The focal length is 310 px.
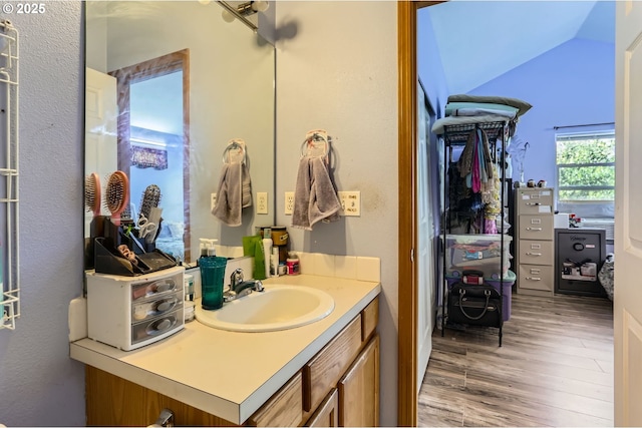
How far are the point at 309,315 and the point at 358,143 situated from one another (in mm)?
782

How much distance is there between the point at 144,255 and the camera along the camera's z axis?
855 millimetres

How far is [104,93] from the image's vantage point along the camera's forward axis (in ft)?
2.89

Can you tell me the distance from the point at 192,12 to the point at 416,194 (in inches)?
45.4

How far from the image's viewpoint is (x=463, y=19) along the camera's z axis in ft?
8.16

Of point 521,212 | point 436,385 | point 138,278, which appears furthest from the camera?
point 521,212

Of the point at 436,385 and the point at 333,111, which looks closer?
the point at 333,111

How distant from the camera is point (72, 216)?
0.79m

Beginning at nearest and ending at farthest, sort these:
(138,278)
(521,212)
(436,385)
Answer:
(138,278) < (436,385) < (521,212)

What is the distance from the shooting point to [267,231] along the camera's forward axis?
1463 mm

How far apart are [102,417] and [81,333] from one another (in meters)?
0.22

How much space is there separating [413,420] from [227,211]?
122 cm

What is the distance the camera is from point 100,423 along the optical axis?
2.64 feet

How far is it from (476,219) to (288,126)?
2350 mm

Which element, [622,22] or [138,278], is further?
[622,22]

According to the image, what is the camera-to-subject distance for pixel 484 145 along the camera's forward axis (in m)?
2.76

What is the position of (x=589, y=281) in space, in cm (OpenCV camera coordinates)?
(313, 78, 364)

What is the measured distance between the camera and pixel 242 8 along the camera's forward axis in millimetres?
1344

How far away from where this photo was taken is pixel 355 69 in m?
1.38

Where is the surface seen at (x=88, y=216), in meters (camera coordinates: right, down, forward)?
(-0.61, 0.01, 0.82)

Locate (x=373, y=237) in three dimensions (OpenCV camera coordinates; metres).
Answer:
(0.23, 0.10, 1.36)

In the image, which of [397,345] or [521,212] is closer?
[397,345]

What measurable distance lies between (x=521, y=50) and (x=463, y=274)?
2907mm
